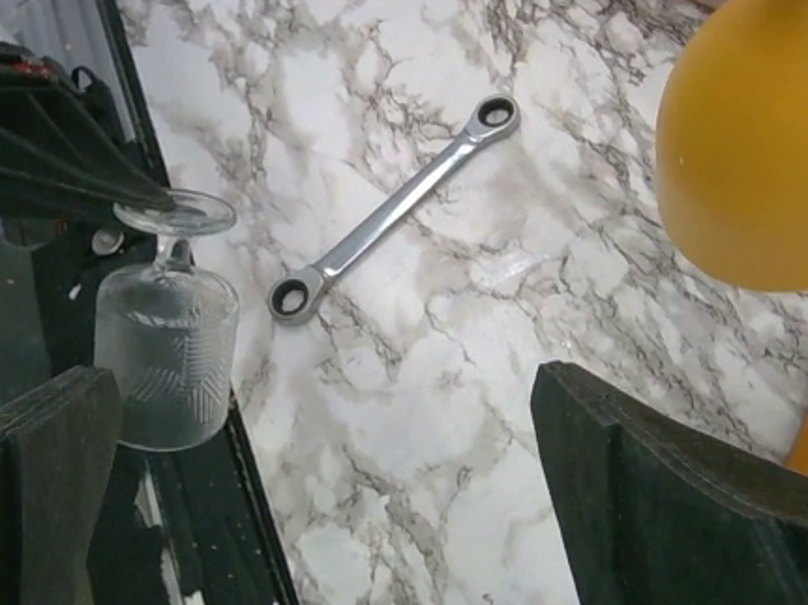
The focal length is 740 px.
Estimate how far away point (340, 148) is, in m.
0.579
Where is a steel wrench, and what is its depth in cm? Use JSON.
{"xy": [295, 298], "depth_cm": 53.3}
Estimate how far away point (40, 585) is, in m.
0.110
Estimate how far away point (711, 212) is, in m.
0.234
